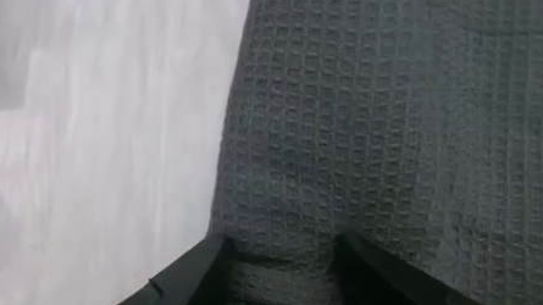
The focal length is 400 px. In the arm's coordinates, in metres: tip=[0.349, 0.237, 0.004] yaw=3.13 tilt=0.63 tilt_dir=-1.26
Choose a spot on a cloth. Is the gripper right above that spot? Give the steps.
Cloth: at (278, 258)
Where the gripper would land: (286, 246)
Error right in the image ≈ -0.001 m
Error up in the image ≈ -0.004 m
Image right, in the arm's axes = (cos(yaw), sin(yaw)) = (cos(3.13), sin(3.13)) = (-1.000, 0.012)
Image up, in the arm's axes = (-sin(yaw), cos(yaw)) = (-0.012, -1.000)
Move = error right · image right + error up · image up = -0.001 · (-1.000, 0.012) + (-0.004) · (-0.012, -1.000) = (0.001, 0.004) m
Goal = tip + move = (0.349, 0.237) + (0.001, 0.004) = (0.350, 0.241) m
Distance to move = √(0.001² + 0.004²) = 0.004 m
Lined up (within 0.02 m)? 0.004 < 0.02, so yes
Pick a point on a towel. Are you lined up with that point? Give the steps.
Towel: at (431, 118)
Where the gripper would land: (286, 246)
Error right in the image ≈ 0.042 m
Error up in the image ≈ 0.034 m
Image right, in the arm's axes = (cos(yaw), sin(yaw)) = (cos(3.13), sin(3.13)) = (-1.000, 0.012)
Image up, in the arm's axes = (-sin(yaw), cos(yaw)) = (-0.012, -1.000)
Move = error right · image right + error up · image up = 0.042 · (-1.000, 0.012) + 0.034 · (-0.012, -1.000) = (-0.042, -0.033) m
Goal = tip + move = (0.349, 0.237) + (-0.042, -0.033) = (0.307, 0.204) m
Distance to move = √((-0.042)² + (-0.033)²) = 0.053 m
Lined up (within 0.02 m)? 0.053 ≥ 0.02, so no
